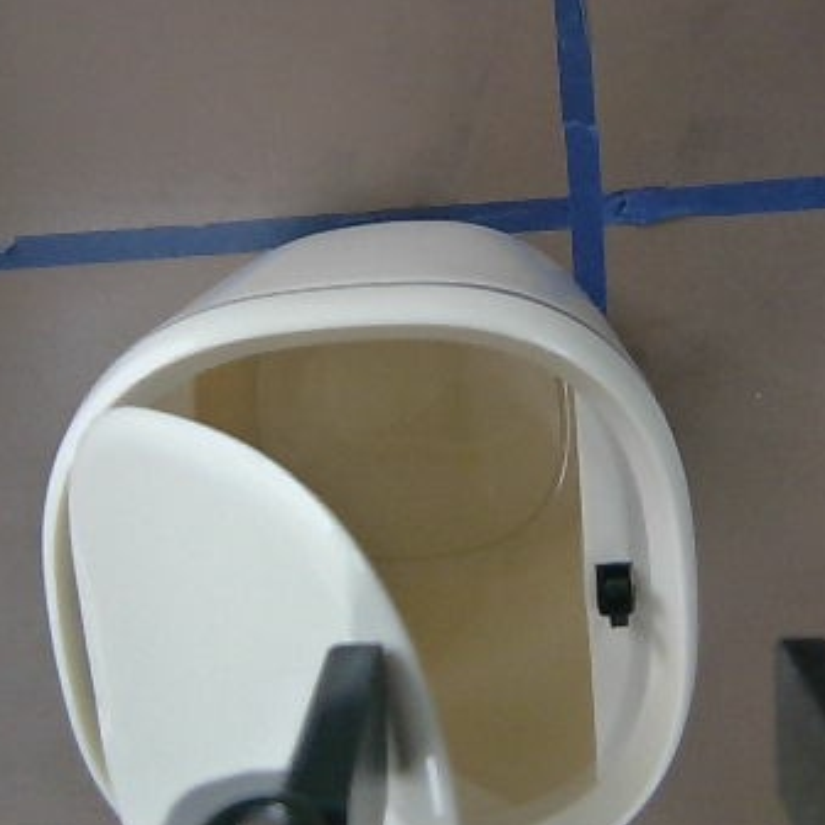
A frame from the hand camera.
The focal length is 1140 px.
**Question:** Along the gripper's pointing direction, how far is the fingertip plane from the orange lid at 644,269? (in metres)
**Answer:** I can't see the orange lid here.

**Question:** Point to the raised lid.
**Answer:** 207,610

